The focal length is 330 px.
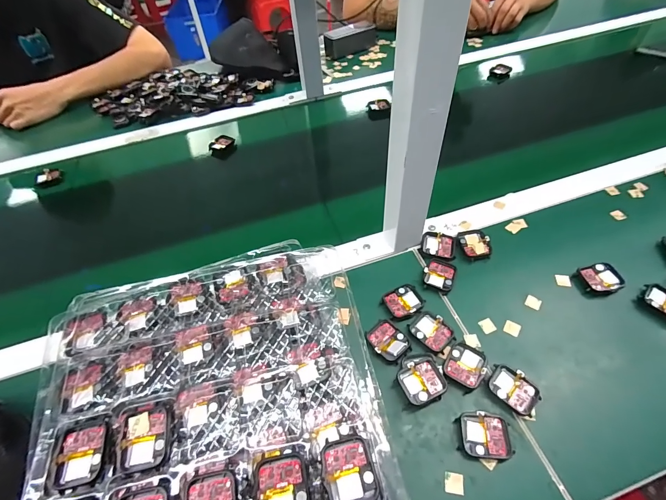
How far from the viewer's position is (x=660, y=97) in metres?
1.39

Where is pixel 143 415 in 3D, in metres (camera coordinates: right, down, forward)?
(-0.155, 0.136, 0.272)

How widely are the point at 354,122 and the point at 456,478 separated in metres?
0.68

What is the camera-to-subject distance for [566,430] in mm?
314

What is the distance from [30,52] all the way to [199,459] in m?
1.15

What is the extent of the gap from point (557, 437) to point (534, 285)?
0.17 meters

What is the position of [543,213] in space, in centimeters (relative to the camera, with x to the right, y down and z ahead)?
(29.8, -5.2, 47.1)

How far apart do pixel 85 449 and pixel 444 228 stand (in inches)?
17.74

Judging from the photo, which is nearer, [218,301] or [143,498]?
[143,498]

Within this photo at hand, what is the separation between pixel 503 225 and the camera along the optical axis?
0.47 meters

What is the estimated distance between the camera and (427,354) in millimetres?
359

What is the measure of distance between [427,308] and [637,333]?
23.0cm

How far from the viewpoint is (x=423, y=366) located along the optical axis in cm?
34.1

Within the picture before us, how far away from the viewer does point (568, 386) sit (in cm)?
33.4

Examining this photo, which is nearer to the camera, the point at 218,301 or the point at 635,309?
the point at 218,301

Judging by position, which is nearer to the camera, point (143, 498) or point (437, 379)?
point (143, 498)

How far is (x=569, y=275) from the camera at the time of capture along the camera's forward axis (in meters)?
0.41

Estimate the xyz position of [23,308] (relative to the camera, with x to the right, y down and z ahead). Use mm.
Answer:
(-441, 83, 473)

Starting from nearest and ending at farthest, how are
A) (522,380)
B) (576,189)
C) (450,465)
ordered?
1. (450,465)
2. (522,380)
3. (576,189)

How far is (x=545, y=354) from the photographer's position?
0.35 metres

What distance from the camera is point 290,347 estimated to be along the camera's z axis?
30.6 cm

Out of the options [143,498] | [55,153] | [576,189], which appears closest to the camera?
[143,498]

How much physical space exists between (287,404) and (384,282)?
0.642ft
